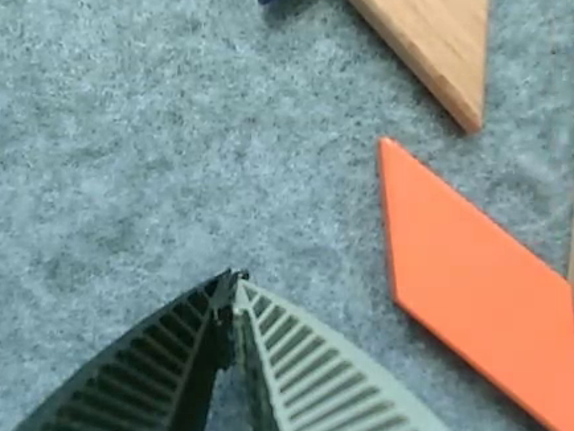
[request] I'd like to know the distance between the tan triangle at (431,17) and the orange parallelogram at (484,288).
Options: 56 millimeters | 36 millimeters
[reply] 56 millimeters
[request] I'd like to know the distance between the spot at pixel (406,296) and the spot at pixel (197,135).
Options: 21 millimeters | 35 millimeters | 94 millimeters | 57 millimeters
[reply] 57 millimeters
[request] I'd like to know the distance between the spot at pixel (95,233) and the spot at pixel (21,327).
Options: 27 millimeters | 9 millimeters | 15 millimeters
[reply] 27 millimeters
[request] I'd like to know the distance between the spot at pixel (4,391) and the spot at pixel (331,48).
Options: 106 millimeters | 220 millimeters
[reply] 106 millimeters
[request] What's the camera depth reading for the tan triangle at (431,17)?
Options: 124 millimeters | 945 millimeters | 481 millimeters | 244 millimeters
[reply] 124 millimeters
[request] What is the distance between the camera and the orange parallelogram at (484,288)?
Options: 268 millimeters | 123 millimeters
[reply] 123 millimeters
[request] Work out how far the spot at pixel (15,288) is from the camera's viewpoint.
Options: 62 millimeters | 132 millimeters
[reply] 132 millimeters
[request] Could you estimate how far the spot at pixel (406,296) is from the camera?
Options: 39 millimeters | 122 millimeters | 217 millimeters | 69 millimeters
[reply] 122 millimeters
